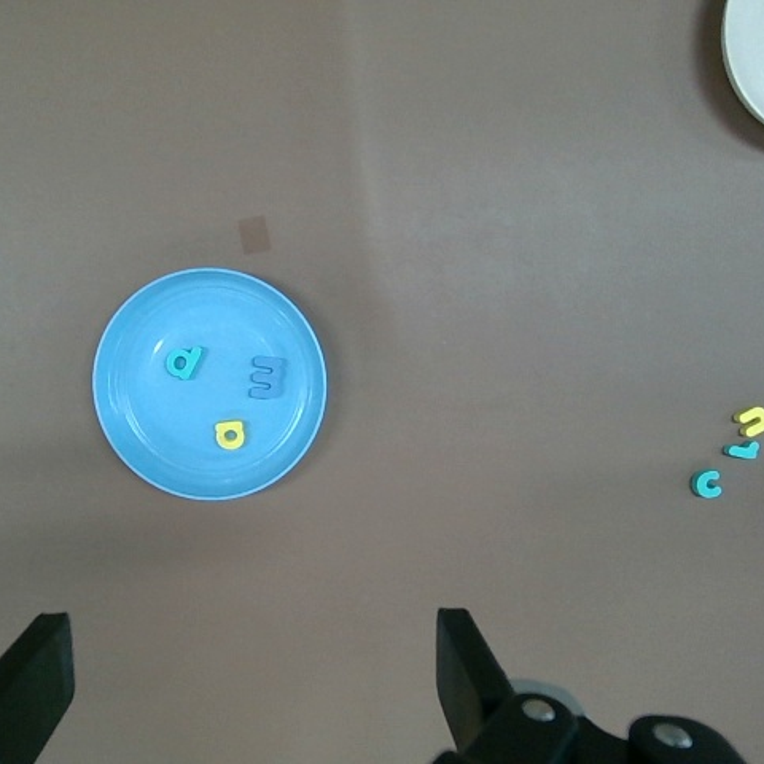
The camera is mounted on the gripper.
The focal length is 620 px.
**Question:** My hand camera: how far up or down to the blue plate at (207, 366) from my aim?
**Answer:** Up by 1.9 inches

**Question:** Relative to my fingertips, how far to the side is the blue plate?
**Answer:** Left by 2.7 inches

